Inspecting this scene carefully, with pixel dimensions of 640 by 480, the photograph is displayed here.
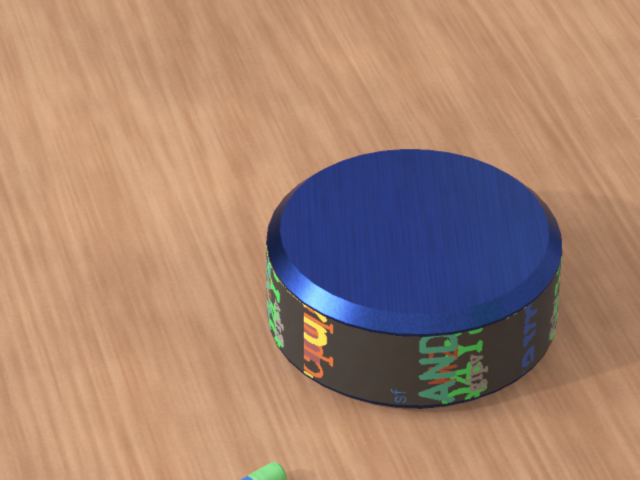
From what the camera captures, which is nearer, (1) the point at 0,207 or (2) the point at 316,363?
(2) the point at 316,363

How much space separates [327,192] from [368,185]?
0.49 inches

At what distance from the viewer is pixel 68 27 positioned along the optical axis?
0.847 metres

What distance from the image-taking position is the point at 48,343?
0.714m

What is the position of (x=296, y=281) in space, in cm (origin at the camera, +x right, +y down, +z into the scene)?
(-0.7, 1.2, 68.4)

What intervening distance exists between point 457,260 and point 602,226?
86 millimetres

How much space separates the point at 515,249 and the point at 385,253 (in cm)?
3.7

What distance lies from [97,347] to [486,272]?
117 millimetres

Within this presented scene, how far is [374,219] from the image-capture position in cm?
70.3

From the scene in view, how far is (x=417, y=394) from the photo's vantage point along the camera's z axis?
26.87 inches

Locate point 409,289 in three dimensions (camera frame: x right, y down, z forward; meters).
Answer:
(0.025, 0.014, 0.678)

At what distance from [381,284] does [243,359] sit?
53 millimetres

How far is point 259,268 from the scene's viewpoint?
2.432 ft

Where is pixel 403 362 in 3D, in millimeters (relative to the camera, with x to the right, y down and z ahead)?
(23, 34, 675)

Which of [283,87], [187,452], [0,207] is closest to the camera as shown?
[187,452]

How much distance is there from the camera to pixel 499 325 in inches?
26.58

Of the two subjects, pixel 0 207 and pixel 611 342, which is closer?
pixel 611 342

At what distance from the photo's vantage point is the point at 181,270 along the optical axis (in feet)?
2.430

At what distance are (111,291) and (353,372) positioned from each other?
0.296ft

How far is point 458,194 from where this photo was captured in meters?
0.712

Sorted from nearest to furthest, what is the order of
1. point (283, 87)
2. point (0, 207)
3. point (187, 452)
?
1. point (187, 452)
2. point (0, 207)
3. point (283, 87)

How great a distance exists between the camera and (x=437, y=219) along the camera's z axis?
703 mm

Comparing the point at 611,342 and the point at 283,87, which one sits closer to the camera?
the point at 611,342
